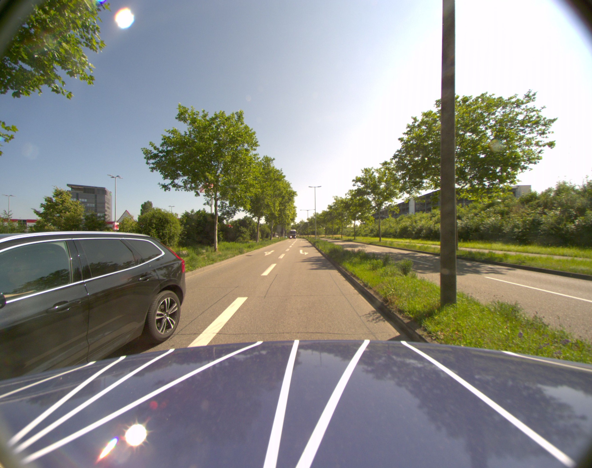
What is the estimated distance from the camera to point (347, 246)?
87.3ft

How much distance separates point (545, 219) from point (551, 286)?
19224 mm

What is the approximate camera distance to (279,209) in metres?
39.9

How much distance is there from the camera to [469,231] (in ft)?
88.6

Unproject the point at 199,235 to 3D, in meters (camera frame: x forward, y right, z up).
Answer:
(28.07, -13.11, 0.06)

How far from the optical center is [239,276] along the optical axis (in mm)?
8743

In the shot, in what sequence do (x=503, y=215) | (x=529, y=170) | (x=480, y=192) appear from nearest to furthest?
(x=529, y=170)
(x=480, y=192)
(x=503, y=215)

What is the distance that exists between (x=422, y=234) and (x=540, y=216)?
52.1 feet

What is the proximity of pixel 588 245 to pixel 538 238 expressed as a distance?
4254 millimetres

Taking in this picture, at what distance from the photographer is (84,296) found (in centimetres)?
209

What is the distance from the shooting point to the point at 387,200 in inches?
1226

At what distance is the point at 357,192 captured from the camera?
30267mm

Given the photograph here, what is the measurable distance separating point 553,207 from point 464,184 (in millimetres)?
16842

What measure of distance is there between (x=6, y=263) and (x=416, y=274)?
1019 centimetres

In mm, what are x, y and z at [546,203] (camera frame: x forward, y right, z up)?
(21602, 25947, 3371)

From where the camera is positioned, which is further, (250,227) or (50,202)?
(250,227)

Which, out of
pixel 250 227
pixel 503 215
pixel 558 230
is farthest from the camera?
pixel 250 227

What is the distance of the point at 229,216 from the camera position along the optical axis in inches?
1217

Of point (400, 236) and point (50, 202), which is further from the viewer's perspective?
point (400, 236)

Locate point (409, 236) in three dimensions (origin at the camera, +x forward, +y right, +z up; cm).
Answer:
(4296, 2323, 0)

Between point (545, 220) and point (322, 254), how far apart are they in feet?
68.0

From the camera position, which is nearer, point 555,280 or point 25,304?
point 25,304

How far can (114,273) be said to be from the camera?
2.77 meters
